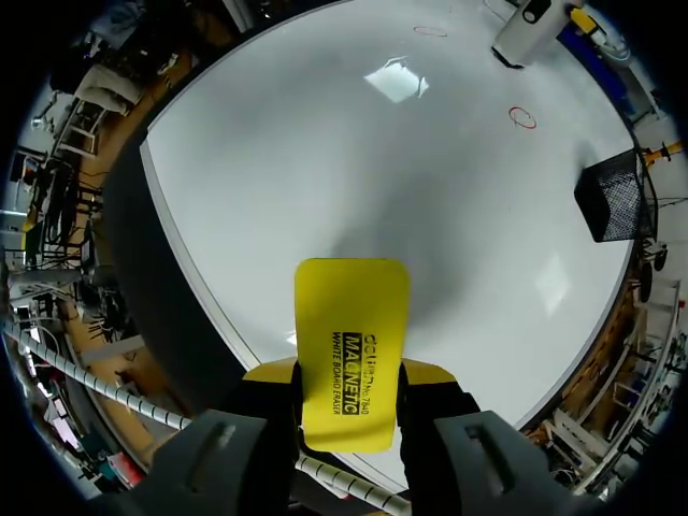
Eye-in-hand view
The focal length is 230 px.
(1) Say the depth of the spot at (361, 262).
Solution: ~9.0 centimeters
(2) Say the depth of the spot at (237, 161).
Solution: ~16.6 centimeters
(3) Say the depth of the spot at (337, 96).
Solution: ~16.1 centimeters
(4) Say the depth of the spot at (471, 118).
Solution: ~15.4 centimeters
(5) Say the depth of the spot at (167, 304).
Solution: ~17.1 centimeters
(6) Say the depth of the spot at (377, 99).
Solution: ~15.9 centimeters
